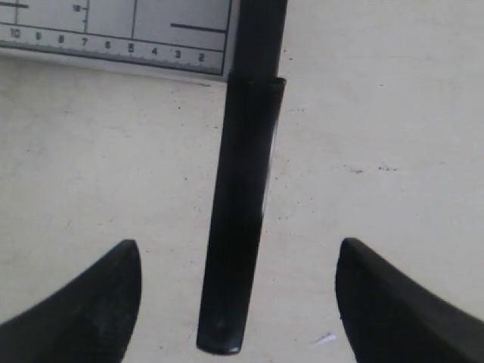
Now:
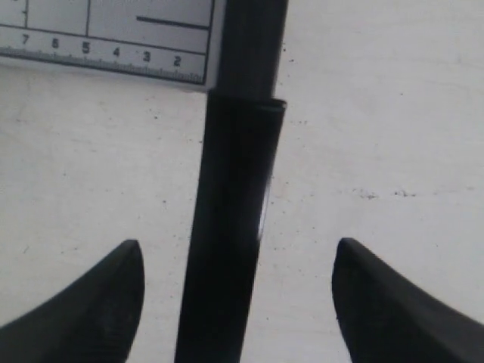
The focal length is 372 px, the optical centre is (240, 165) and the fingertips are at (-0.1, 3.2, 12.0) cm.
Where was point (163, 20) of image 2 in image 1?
[191, 25]
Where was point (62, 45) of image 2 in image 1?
[113, 46]
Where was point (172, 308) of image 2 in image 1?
[192, 272]
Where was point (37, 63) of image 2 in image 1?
[90, 61]
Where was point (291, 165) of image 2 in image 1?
[291, 146]
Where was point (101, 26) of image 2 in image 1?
[144, 32]
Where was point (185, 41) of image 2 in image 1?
[208, 41]
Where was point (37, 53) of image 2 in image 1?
[94, 52]
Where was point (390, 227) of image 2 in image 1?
[376, 198]
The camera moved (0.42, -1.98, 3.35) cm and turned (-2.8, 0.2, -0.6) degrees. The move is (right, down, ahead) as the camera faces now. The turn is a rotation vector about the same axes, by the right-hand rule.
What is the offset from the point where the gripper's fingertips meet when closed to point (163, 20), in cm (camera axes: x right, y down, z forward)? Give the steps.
In image 1: (191, 25)
Lens distortion: small
Corrected for the turn = (191, 25) rotated by (2.8, -0.2, 0.6) degrees = (190, 3)
Shift in x = 190 - 163 = 27 px
Pixels from centre = 190 - 240 = -50 px
Depth = (focal length · move right - pixels from centre · move ahead) / shift = (372 · 0.42 - (-50) · 3.35) / 27 = (156.24 - (-167.5)) / 27 = 323.74 / 27 = 12.0 cm
Right of the camera = (x - centre x) · depth / focal length = (163 - 240) · 12.0 / 372 = -2.5 cm
Down from the camera = (y - centre y) · depth / focal length = (20 - 165) · 12.0 / 372 = -4.7 cm
Offset = (right, down, depth) - fingertips = (-2.5, -4.7, 12.0) - (-0.1, 3.2, 12.0) = (-2.4, -7.9, 0.0) cm
Between the fingers? no
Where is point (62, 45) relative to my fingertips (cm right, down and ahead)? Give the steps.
In image 1: (113, 46)
Lens distortion: small
Corrected for the turn = (113, 46) rotated by (2.8, -0.2, 0.6) degrees = (111, 24)
Shift in x = 111 - 62 = 49 px
Pixels from centre = 111 - 240 = -129 px
Depth = (focal length · move right - pixels from centre · move ahead) / shift = (372 · 0.42 - (-129) · 3.35) / 49 = (156.24 - (-432.15)) / 49 = 588.39 / 49 = 12.0 cm
Right of the camera = (x - centre x) · depth / focal length = (62 - 240) · 12.0 / 372 = -5.7 cm
Down from the camera = (y - centre y) · depth / focal length = (45 - 165) · 12.0 / 372 = -3.9 cm
Offset = (right, down, depth) - fingertips = (-5.7, -3.9, 12.0) - (-0.1, 3.2, 12.0) = (-5.6, -7.1, 0.0) cm
Between the fingers? no
